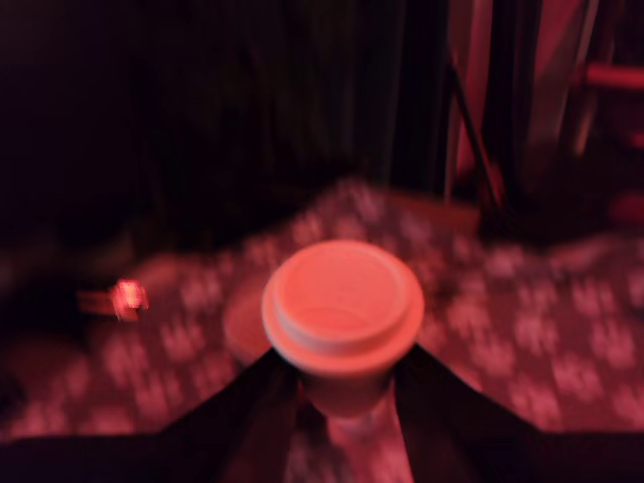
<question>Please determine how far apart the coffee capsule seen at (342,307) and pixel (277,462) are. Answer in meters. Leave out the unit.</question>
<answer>0.037</answer>
